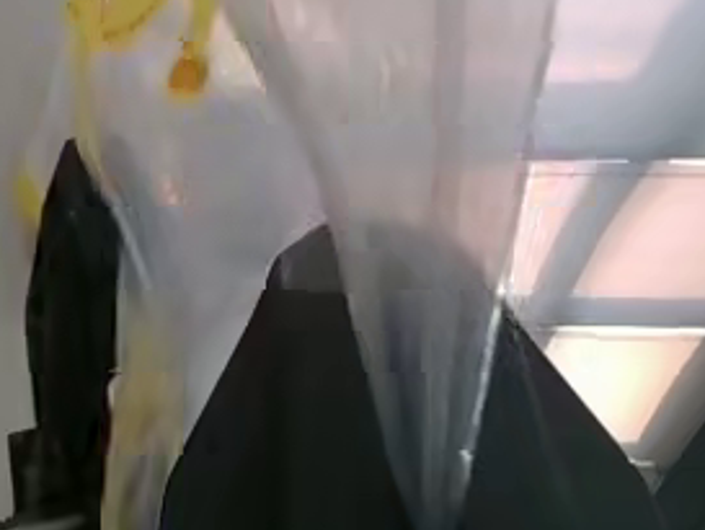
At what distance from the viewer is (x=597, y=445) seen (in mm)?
67

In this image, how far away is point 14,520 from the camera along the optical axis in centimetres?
18.8

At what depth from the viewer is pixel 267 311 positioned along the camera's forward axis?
0.240 ft

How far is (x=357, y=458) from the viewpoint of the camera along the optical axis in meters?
0.066

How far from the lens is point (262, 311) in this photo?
2.89 inches

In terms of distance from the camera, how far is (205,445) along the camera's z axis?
68mm

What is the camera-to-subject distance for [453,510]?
64 mm
